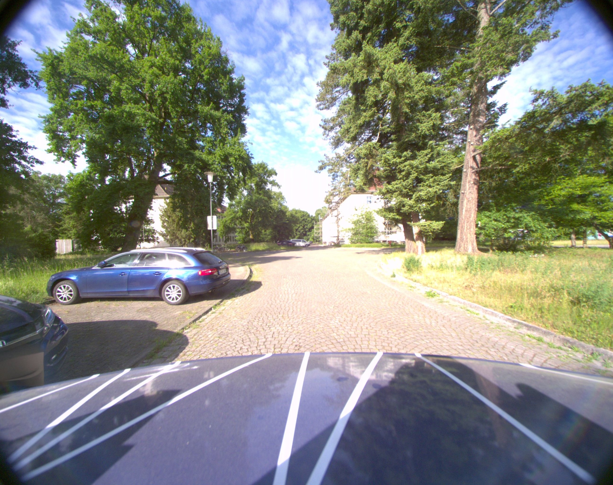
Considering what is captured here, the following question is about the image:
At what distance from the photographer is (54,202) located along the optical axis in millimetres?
66253

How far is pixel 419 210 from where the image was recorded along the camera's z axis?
39.8ft

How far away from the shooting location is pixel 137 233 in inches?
794

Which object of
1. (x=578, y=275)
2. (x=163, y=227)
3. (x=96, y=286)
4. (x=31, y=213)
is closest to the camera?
(x=96, y=286)

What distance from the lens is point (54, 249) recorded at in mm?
19571

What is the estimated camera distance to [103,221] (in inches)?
671

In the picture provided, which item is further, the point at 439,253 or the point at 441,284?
the point at 439,253

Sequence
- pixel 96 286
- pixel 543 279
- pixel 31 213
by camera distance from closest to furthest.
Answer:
pixel 96 286 → pixel 543 279 → pixel 31 213

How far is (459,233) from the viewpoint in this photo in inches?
510

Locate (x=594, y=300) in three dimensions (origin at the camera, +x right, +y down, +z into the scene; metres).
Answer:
(4.76, 0.93, 3.58)

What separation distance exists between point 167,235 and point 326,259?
3422 cm

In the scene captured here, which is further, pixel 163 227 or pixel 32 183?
pixel 163 227

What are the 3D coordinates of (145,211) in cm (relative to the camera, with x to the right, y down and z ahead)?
(-1291, -266, 1713)

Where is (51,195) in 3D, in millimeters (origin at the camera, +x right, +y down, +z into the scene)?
(-74181, -14206, 62229)

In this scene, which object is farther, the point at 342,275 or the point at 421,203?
the point at 421,203

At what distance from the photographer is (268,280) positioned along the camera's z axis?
373 inches

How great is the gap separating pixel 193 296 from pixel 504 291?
7638 millimetres

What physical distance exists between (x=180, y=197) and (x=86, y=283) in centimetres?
1590

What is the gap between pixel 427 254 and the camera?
47.9ft

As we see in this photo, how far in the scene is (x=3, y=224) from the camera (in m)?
17.0

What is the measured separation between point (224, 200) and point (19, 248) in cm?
1830

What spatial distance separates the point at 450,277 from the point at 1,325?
9603 millimetres

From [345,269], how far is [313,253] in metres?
12.9
